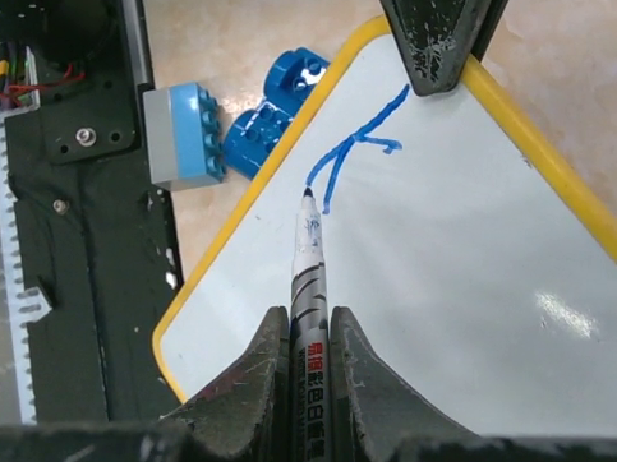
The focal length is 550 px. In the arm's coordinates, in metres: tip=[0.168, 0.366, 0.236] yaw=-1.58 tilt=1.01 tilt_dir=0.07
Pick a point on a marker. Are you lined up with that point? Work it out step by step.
Marker: at (309, 347)
Spot straight below the gripper: (358, 318)
Error right in the image ≈ 0.004 m
Error up in the image ≈ -0.005 m
Image right, in the arm's axes = (cos(yaw), sin(yaw)) = (cos(-1.58), sin(-1.58)) = (-0.009, -1.000)
Image up, in the arm's axes = (-sin(yaw), cos(yaw)) = (1.000, -0.009)
Move = error right × image right + error up × image up = 0.004 × (-0.009, -1.000) + (-0.005) × (1.000, -0.009) = (-0.005, -0.004) m
New position = tip + move = (0.168, 0.366) + (-0.005, -0.004) = (0.163, 0.362) m
Length of the move = √((-0.005)² + (-0.004)²) = 0.006 m
Lined up (within 0.02 m)? 0.006 < 0.02, so yes
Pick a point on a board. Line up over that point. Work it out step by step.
Board: at (524, 315)
Spot straight below the gripper: (358, 318)
Error right in the image ≈ 0.061 m
Error up in the image ≈ 0.002 m
Image right, in the arm's axes = (cos(yaw), sin(yaw)) = (cos(-1.58), sin(-1.58)) = (-0.009, -1.000)
Image up, in the arm's axes = (-sin(yaw), cos(yaw)) = (1.000, -0.009)
Move = error right × image right + error up × image up = 0.061 × (-0.009, -1.000) + 0.002 × (1.000, -0.009) = (0.001, -0.061) m
New position = tip + move = (0.168, 0.366) + (0.001, -0.061) = (0.169, 0.305) m
Length of the move = √(0.001² + (-0.061)²) = 0.061 m
Lined up already (within 0.02 m)? 0.061 ≥ 0.02, so no
